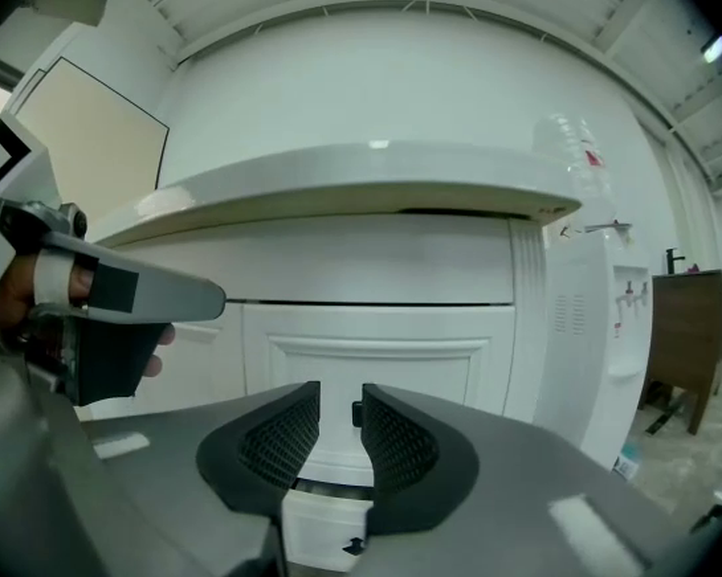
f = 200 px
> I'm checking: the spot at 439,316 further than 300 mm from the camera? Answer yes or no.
No
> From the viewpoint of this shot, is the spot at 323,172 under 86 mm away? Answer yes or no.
No
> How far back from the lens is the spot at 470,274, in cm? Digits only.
18.7
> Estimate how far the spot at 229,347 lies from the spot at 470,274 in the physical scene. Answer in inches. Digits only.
10.5
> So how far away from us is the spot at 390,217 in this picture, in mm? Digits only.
193
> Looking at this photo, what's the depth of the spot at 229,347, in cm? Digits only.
19.2
